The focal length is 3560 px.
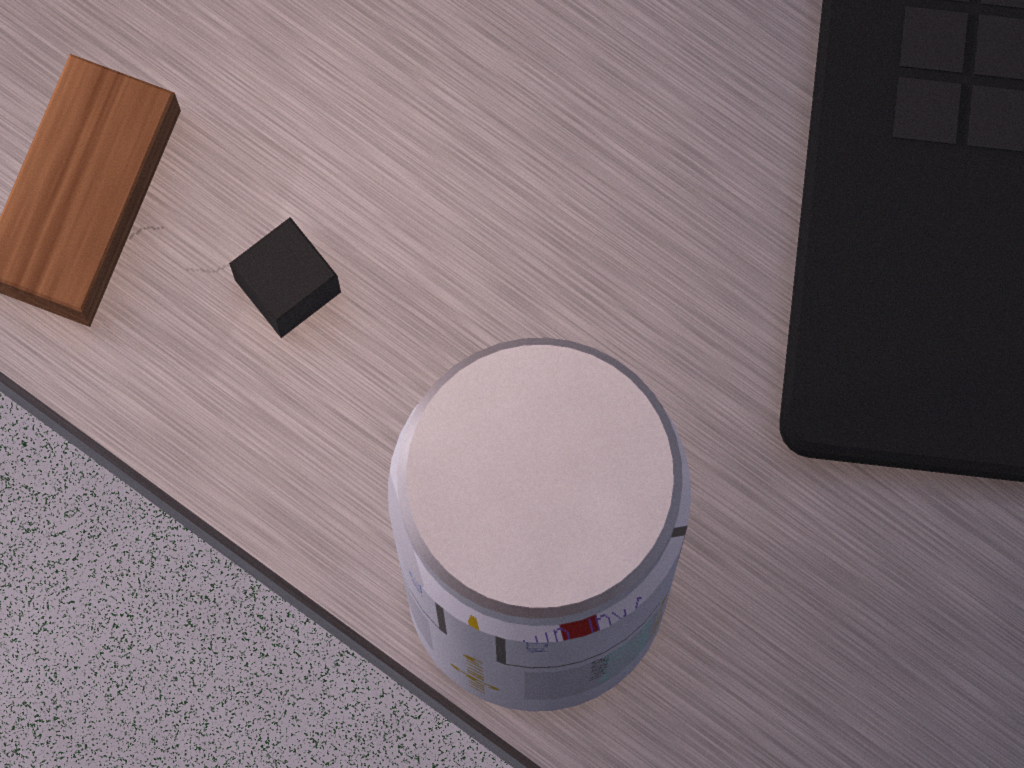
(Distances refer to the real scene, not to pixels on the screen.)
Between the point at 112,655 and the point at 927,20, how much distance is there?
799 millimetres

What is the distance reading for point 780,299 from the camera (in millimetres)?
911

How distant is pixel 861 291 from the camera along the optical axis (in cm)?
89.9

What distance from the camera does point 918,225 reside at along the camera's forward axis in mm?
903

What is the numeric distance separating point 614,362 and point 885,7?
20.1cm

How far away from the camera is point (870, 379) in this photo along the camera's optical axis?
2.936ft

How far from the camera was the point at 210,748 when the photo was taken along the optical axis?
161.7 cm

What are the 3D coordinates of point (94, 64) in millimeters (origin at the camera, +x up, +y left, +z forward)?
(81, 106, 906)

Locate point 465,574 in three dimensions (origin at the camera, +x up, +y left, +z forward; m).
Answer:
(-0.040, 0.010, 0.743)

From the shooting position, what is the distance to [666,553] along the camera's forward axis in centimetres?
76.2

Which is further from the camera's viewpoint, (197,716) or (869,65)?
(197,716)

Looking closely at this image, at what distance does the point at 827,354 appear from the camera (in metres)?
0.896

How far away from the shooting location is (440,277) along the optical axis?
91.3 cm

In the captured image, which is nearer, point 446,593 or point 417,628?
point 446,593

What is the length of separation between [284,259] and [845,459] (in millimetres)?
150

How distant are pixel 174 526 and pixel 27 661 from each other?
0.298 feet

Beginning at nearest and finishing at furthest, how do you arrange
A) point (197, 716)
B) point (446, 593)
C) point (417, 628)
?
point (446, 593) → point (417, 628) → point (197, 716)
